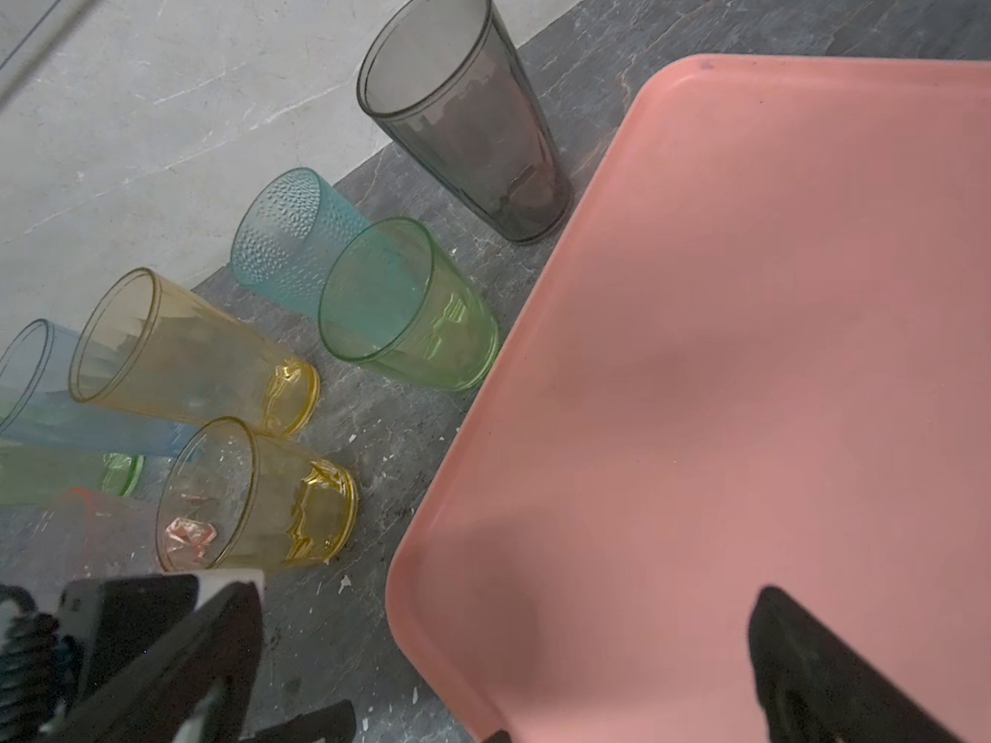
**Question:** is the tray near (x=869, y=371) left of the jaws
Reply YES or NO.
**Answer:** NO

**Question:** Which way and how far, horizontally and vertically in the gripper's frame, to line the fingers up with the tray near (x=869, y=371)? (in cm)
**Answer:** right: 16.9cm, down: 3.4cm

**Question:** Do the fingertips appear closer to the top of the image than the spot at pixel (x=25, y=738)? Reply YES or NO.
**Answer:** YES

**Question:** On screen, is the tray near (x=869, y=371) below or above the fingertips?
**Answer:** above

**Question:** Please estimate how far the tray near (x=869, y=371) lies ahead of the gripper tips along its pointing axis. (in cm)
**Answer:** 13.0cm

